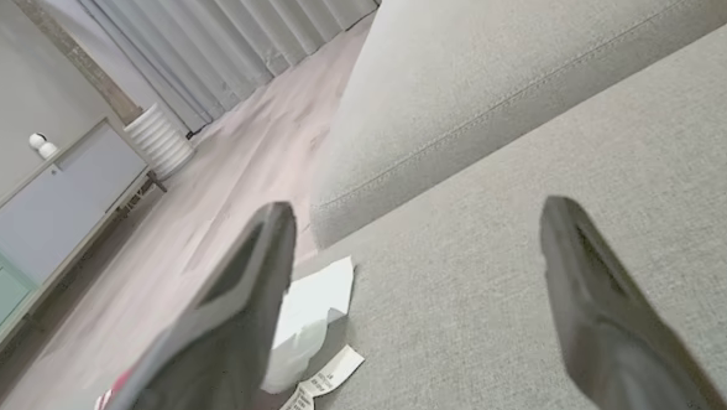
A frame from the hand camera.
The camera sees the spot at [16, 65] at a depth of 3.38 meters.
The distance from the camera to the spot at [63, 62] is 3.66 meters.
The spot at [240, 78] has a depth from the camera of 4.21 meters.
